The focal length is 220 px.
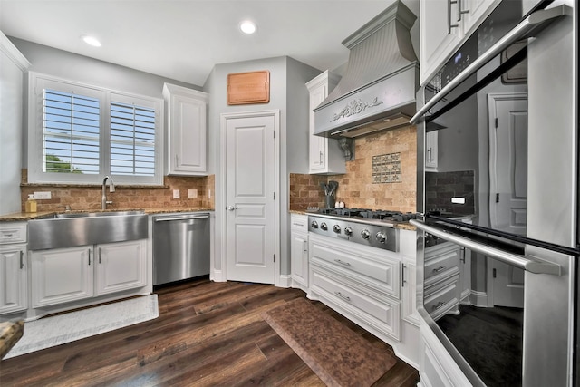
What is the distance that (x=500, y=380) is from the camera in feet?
2.08

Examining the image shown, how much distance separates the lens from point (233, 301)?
2336 mm

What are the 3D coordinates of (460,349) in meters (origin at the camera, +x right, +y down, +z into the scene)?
(0.65, 0.59, 0.82)

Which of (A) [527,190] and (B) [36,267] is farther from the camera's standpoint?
(B) [36,267]

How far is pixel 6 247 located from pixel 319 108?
10.5 ft

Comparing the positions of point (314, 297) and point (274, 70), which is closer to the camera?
point (314, 297)

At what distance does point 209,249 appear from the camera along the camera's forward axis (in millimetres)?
2980

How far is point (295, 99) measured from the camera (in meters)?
2.84

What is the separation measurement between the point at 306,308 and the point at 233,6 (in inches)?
118

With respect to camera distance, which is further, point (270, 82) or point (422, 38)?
point (270, 82)

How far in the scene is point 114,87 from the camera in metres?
2.98

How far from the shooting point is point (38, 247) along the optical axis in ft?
6.56

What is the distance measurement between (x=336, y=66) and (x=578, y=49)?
2935 mm

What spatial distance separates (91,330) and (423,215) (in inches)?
106

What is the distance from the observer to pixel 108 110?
2.93m

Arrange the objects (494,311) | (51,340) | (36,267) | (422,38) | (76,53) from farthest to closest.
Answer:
1. (76,53)
2. (36,267)
3. (51,340)
4. (422,38)
5. (494,311)

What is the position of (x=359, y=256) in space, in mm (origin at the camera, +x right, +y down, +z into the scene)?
(584, 535, 1830)

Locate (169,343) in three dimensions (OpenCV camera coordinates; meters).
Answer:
(-0.93, 1.16, 1.68)

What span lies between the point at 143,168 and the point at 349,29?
3.19 meters

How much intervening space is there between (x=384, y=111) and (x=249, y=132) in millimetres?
1677

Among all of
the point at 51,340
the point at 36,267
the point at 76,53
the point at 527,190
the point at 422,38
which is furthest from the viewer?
the point at 76,53

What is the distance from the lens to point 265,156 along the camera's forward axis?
110 inches

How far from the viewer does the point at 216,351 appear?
5.24 ft
